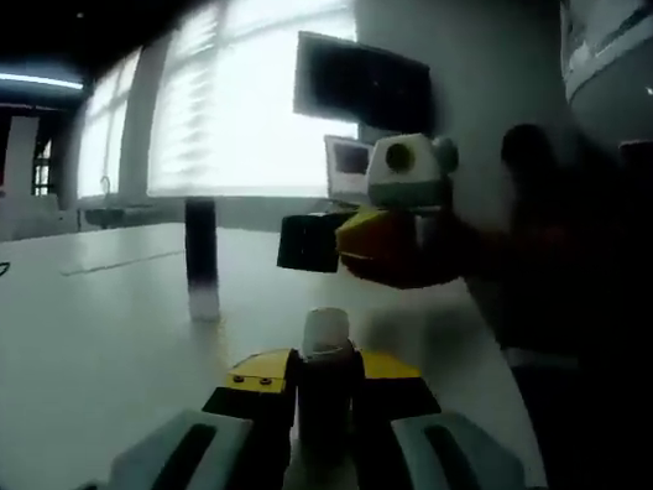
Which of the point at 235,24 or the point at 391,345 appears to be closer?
the point at 391,345

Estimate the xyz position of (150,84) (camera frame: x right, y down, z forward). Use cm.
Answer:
(-172.7, -158.9, 180.7)

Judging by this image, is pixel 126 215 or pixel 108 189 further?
pixel 108 189

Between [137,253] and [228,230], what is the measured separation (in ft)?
1.608

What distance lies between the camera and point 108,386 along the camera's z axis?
11.2cm

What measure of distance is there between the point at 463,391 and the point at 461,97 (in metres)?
1.311

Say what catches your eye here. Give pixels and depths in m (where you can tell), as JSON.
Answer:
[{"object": "white table", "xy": [68, 348]}, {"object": "slim dark bottle", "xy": [324, 379], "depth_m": 0.102}, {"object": "tall dark tube", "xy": [200, 257], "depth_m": 0.232}]

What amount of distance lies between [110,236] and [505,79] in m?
1.854

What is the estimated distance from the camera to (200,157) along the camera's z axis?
63.87 inches

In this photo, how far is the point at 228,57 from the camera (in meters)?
1.485

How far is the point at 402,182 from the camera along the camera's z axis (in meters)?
0.225

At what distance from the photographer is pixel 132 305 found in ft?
0.809

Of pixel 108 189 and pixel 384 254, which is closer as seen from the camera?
pixel 384 254

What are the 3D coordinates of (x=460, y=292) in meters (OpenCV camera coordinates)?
(0.208, 0.074, 0.366)

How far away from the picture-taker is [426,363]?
190 millimetres

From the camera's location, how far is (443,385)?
0.158m

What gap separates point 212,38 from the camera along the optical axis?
152.7 centimetres

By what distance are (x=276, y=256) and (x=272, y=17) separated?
1842 mm
